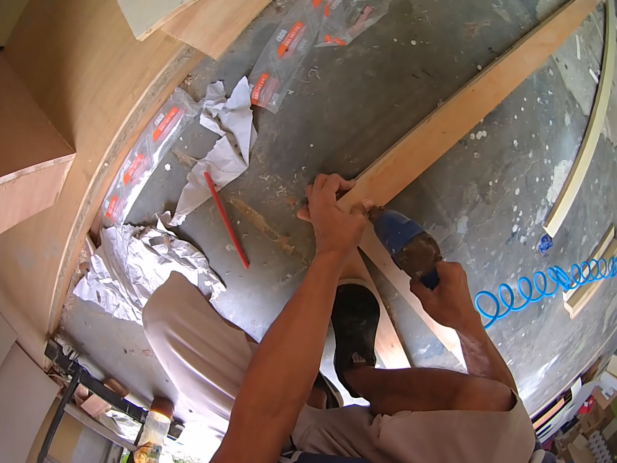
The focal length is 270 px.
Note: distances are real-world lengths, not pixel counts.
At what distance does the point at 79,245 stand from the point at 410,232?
0.65m

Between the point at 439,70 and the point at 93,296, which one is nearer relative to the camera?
the point at 439,70

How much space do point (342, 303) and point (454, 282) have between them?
24.0 centimetres

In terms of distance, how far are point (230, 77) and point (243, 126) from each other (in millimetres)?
96

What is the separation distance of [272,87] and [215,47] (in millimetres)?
118

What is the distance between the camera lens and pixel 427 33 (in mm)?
354

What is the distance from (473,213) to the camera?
0.49 m

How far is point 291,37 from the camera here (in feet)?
1.14

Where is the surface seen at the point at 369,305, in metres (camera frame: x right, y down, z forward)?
(0.121, 0.145, 0.511)

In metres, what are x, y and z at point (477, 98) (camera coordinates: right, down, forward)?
(0.299, -0.238, 0.366)

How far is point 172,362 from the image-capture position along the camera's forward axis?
309 millimetres

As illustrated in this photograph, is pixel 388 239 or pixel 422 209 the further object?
pixel 422 209

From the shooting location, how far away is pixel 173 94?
1.226 feet

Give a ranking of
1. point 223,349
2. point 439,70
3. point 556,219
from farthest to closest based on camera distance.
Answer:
point 556,219, point 439,70, point 223,349

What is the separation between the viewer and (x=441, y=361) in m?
0.67

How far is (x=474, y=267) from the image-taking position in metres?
0.54

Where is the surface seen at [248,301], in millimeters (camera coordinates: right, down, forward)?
(-128, 147, 547)

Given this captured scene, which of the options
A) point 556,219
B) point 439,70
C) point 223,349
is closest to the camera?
point 223,349

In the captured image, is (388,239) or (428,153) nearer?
(388,239)

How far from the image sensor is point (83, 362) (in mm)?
626

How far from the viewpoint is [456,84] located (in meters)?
0.39

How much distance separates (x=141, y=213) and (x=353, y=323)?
469 mm

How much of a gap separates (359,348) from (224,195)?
1.225ft
